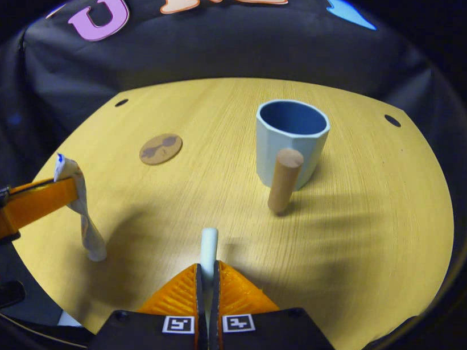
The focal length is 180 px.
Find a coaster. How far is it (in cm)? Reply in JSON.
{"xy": [161, 148], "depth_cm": 31.4}
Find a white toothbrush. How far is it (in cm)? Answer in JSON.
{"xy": [209, 245], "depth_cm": 14.0}
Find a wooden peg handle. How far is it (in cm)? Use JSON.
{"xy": [284, 180], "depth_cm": 14.3}
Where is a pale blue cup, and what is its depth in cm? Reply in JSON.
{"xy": [291, 143], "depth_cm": 15.0}
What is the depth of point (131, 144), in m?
0.35
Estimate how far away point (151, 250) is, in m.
0.21
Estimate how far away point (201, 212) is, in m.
0.23
